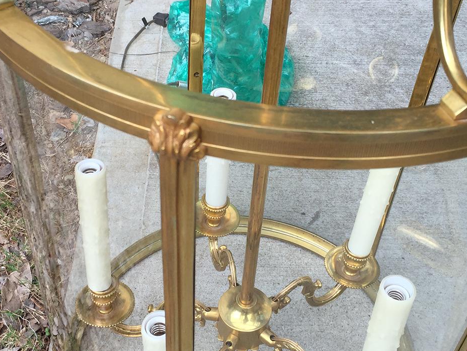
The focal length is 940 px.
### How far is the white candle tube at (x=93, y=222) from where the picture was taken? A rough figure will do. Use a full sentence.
The z-distance from the camera to the white candle tube at (x=93, y=222) is 87 cm.

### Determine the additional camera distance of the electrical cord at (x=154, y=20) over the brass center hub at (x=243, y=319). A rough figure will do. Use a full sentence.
The depth gap between the brass center hub at (x=243, y=319) and the farther electrical cord at (x=154, y=20) is 39 cm.

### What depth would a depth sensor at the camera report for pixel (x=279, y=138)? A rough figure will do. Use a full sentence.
Along the camera's viewing axis, pixel (x=279, y=138) is 65 cm out.

